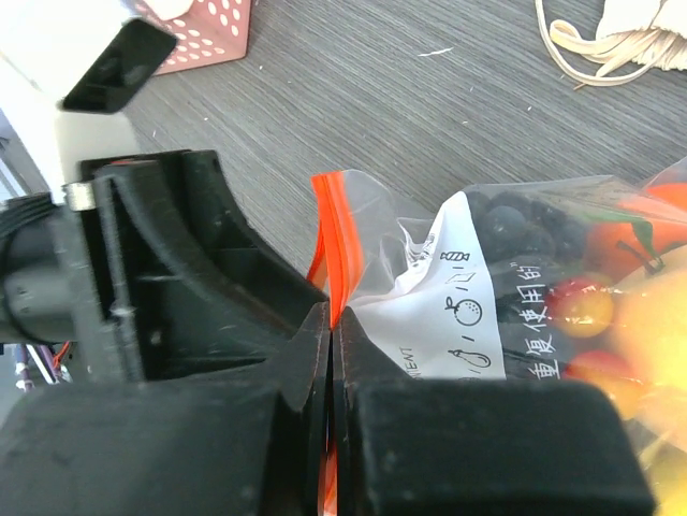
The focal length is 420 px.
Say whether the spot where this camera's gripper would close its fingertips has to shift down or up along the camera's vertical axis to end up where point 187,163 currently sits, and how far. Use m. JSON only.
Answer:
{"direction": "up", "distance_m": 0.058}

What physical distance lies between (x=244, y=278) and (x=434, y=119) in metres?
0.212

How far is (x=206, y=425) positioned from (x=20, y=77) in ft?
0.492

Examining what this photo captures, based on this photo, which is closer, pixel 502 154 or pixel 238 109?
pixel 502 154

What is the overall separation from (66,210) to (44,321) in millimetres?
53

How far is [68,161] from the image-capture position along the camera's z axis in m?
0.136

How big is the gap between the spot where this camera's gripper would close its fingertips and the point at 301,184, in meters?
0.224

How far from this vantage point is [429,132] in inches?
12.26

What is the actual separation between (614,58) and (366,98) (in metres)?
0.167

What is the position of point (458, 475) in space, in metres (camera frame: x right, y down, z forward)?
(0.009, 0.015, 0.030)

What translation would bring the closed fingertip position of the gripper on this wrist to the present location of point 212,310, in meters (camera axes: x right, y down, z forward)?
(-0.042, -0.001, -0.001)

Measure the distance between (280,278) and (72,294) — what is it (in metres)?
0.072

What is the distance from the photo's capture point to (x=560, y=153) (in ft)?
0.898

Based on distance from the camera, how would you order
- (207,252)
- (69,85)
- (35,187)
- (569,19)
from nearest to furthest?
(69,85) < (207,252) < (569,19) < (35,187)

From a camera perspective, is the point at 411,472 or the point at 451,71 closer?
the point at 411,472

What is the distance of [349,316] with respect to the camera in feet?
0.419

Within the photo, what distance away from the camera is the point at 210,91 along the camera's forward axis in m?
0.405

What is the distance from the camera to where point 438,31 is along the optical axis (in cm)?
31.4

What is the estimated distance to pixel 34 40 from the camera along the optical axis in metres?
0.130

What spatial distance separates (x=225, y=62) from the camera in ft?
1.310

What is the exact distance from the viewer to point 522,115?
285 mm

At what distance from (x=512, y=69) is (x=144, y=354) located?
0.290 m

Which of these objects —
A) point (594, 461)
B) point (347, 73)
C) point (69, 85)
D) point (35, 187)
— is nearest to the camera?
point (594, 461)

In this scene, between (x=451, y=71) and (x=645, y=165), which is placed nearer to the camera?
(x=645, y=165)

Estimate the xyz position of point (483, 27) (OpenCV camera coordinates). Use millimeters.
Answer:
(105, -169, 300)

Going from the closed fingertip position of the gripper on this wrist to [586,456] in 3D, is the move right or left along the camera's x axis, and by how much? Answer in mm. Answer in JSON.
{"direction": "right", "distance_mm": 20}

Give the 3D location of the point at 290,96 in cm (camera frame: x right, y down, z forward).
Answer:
(-4.1, -14.5, 36.6)
